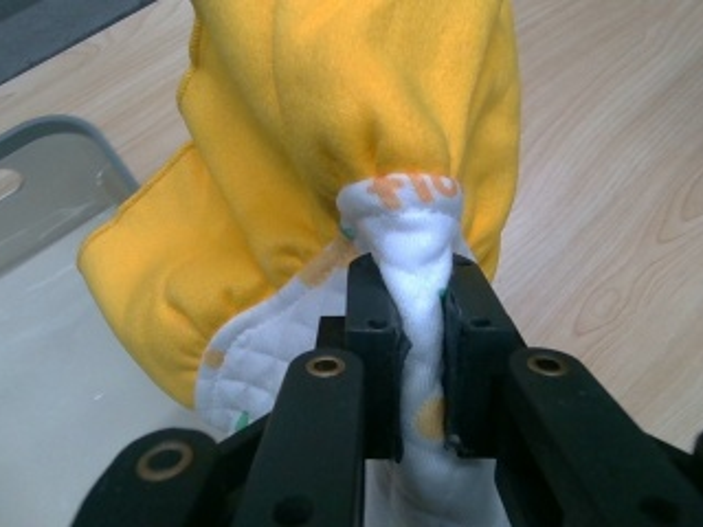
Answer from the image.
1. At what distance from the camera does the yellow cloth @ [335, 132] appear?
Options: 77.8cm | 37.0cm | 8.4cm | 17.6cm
8.4cm
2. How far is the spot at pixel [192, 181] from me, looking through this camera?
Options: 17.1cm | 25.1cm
17.1cm
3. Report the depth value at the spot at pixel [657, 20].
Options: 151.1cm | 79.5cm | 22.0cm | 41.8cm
41.8cm
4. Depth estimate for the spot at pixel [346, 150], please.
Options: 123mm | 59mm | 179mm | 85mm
85mm
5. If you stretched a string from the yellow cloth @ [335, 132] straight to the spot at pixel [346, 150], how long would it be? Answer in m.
0.004m.
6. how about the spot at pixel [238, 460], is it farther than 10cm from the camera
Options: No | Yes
No
